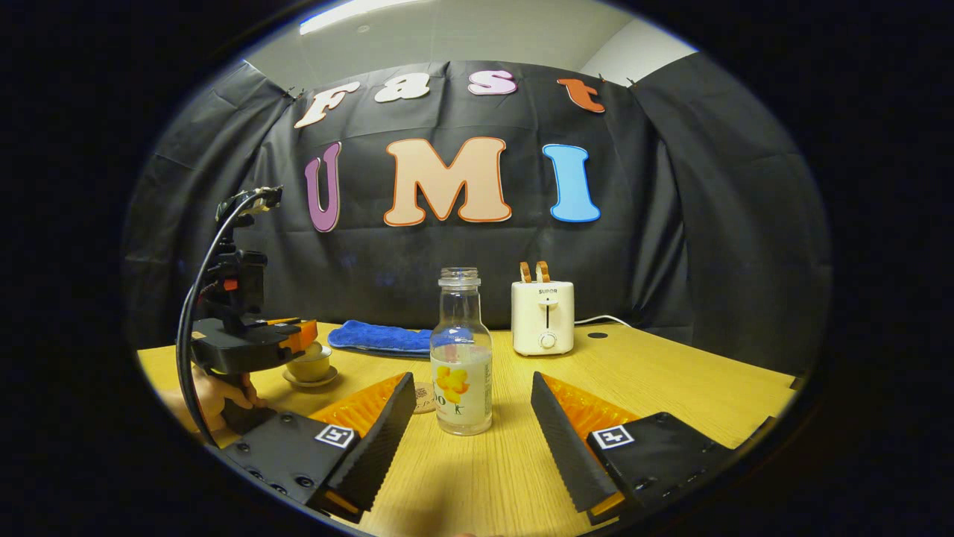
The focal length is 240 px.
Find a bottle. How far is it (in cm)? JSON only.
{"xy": [462, 349], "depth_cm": 19.5}
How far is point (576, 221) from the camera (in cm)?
62.8
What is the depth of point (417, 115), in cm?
62.2
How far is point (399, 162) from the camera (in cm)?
61.4
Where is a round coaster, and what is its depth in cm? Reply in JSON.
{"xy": [422, 386], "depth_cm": 32.3}
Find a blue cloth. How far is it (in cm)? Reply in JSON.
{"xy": [378, 340], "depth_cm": 45.1}
